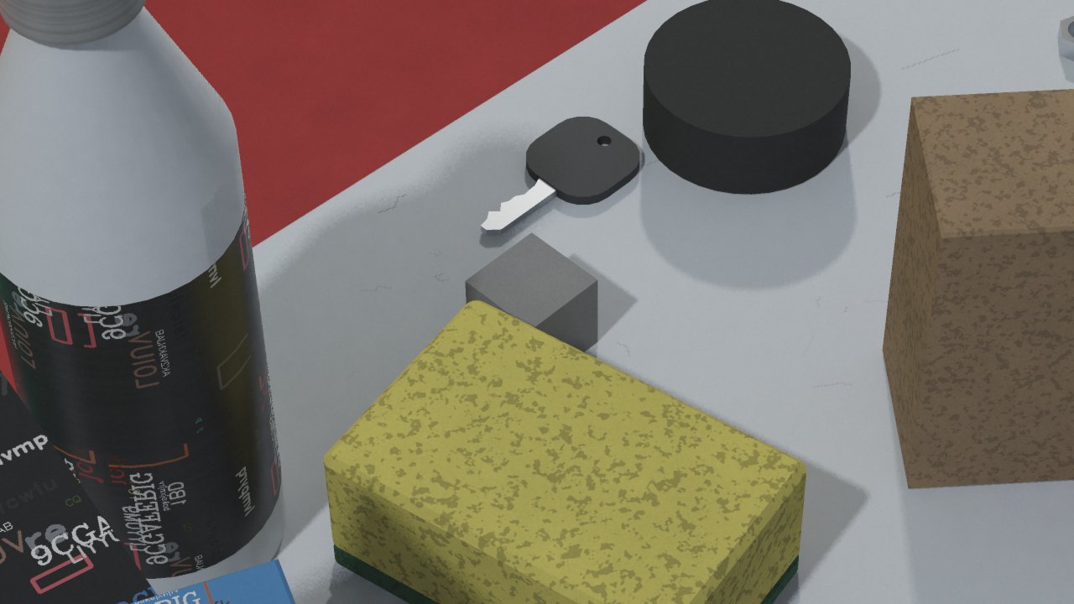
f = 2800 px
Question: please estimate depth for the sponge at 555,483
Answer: Approx. 64.6 cm.

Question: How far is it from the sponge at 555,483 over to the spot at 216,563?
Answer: Approx. 8.5 cm.

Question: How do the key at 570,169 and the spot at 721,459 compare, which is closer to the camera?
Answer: The spot at 721,459.

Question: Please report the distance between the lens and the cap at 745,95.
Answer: Approx. 75.9 cm.

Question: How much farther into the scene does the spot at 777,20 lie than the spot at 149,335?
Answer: Approx. 18.0 cm.

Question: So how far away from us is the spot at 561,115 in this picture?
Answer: Approx. 78.7 cm.

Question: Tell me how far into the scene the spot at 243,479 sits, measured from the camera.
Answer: Approx. 65.2 cm.

